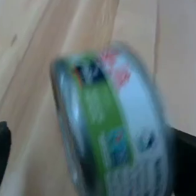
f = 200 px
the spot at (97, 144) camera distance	2.8 inches
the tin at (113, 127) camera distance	2.8 inches
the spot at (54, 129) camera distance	6.0 inches
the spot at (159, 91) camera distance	7.4 inches
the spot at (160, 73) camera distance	7.8 inches
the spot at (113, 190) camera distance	2.9 inches
